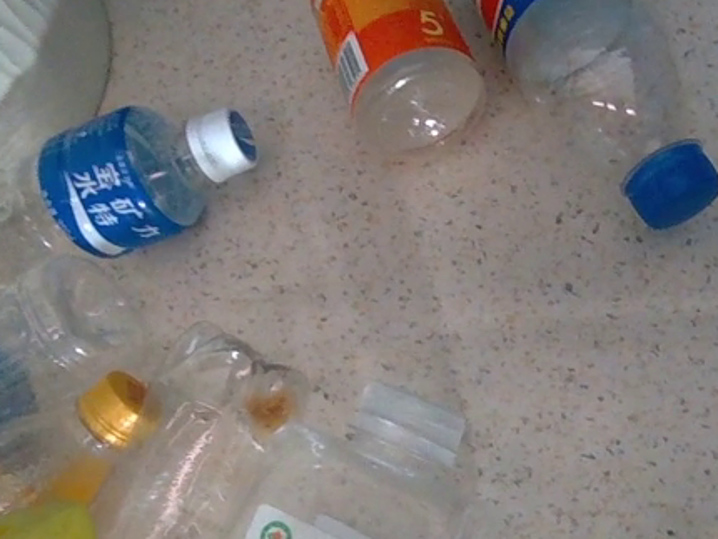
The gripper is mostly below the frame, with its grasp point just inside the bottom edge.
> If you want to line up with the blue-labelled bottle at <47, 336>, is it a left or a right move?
Left!
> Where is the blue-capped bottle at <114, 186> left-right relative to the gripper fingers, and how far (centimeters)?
Something like 13.1 cm left.
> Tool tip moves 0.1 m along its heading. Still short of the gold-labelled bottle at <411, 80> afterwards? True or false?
True.
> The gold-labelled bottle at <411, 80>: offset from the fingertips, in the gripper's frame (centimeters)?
Go 0.1 cm left, 3.3 cm up and 20.1 cm forward.
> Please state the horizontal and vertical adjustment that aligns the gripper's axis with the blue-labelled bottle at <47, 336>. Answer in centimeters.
You'd move 15.2 cm left and 6.4 cm down.
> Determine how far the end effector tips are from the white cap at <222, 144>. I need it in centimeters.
approx 23.9 cm
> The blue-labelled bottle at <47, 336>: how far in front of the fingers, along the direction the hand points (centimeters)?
Looks like 16.5 cm.
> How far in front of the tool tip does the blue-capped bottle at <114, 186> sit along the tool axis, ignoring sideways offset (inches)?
Around 8.1 in forward.
